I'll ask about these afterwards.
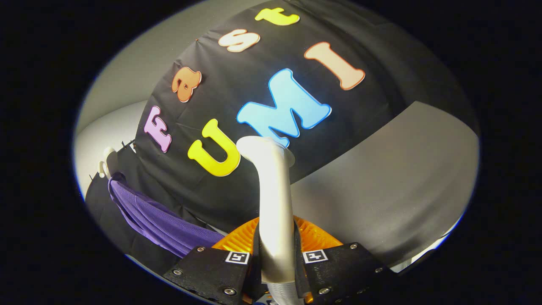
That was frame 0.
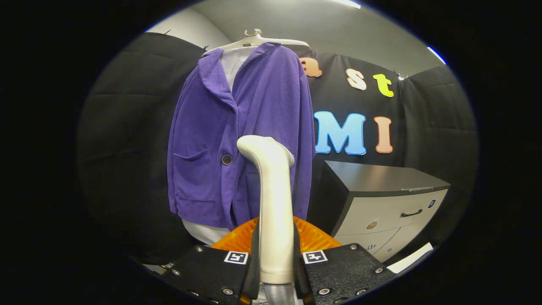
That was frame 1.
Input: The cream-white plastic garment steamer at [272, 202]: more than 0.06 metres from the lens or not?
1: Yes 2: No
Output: 1: Yes
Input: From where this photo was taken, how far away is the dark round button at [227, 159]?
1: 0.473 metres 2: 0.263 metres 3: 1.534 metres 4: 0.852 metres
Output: 2: 0.263 metres
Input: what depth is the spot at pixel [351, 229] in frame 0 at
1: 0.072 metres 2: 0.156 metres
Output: 2: 0.156 metres
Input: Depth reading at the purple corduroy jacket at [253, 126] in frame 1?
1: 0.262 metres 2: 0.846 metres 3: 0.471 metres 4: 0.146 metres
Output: 1: 0.262 metres
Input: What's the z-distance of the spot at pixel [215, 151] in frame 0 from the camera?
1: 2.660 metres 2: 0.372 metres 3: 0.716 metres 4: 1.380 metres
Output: 3: 0.716 metres
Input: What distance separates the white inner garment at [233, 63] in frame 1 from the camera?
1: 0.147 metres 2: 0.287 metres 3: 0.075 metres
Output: 2: 0.287 metres
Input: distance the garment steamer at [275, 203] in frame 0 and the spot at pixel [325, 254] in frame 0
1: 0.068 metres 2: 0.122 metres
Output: 1: 0.068 metres
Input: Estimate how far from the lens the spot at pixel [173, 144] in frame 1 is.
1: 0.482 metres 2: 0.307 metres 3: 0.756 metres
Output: 2: 0.307 metres
